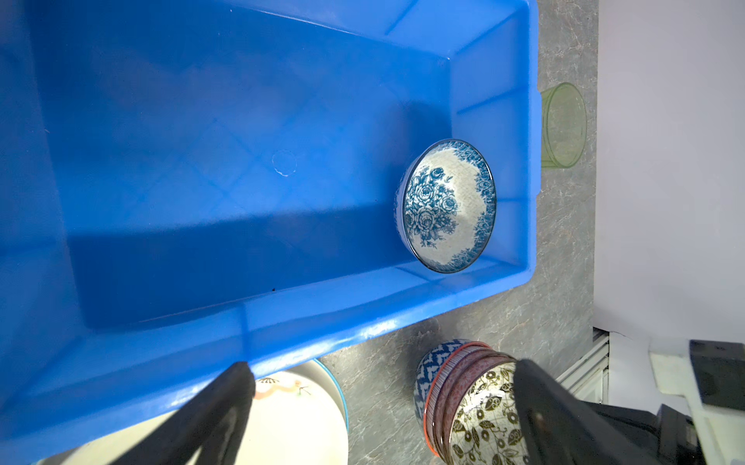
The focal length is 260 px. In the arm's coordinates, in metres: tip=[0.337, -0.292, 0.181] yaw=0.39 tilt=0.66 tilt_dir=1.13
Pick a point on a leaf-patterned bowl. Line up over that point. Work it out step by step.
Leaf-patterned bowl: at (446, 196)
Where the gripper would land: (284, 282)
Error right in the picture ≈ 0.168 m
Error up in the picture ≈ 0.076 m
Picture right, in the arm's axes = (cos(yaw), sin(yaw)) = (cos(0.39), sin(0.39)) = (0.925, 0.380)
Picture up, in the arm's axes = (-sin(yaw), cos(yaw)) = (-0.380, 0.925)
Move = error right × picture right + error up × picture up = 0.168 × (0.925, 0.380) + 0.076 × (-0.380, 0.925) = (0.127, 0.134) m
New position = tip + move = (0.337, -0.292) + (0.127, 0.134) = (0.464, -0.158) m
Length of the move = √(0.127² + 0.134²) = 0.185 m
Lined up before the move (within 0.02 m)? 0.185 ≥ 0.02, so no
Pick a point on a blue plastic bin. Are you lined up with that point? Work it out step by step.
Blue plastic bin: at (213, 134)
Where the gripper would land: (284, 282)
Error right in the picture ≈ -0.052 m
Error up in the picture ≈ 0.113 m
Picture right, in the arm's axes = (cos(yaw), sin(yaw)) = (cos(0.39), sin(0.39)) = (0.925, 0.380)
Picture up, in the arm's axes = (-sin(yaw), cos(yaw)) = (-0.380, 0.925)
Move = error right × picture right + error up × picture up = -0.052 × (0.925, 0.380) + 0.113 × (-0.380, 0.925) = (-0.091, 0.085) m
New position = tip + move = (0.337, -0.292) + (-0.091, 0.085) = (0.246, -0.207) m
Length of the move = √((-0.091)² + 0.085²) = 0.125 m
Lined up (within 0.02 m)? 0.125 ≥ 0.02, so no
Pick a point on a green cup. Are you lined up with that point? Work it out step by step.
Green cup: at (565, 115)
Where the gripper would land: (284, 282)
Error right in the picture ≈ 0.264 m
Error up in the picture ≈ 0.154 m
Picture right, in the arm's axes = (cos(yaw), sin(yaw)) = (cos(0.39), sin(0.39)) = (0.925, 0.380)
Picture up, in the arm's axes = (-sin(yaw), cos(yaw)) = (-0.380, 0.925)
Move = error right × picture right + error up × picture up = 0.264 × (0.925, 0.380) + 0.154 × (-0.380, 0.925) = (0.186, 0.243) m
New position = tip + move = (0.337, -0.292) + (0.186, 0.243) = (0.523, -0.049) m
Length of the move = √(0.186² + 0.243²) = 0.306 m
Lined up (within 0.02 m)? 0.306 ≥ 0.02, so no
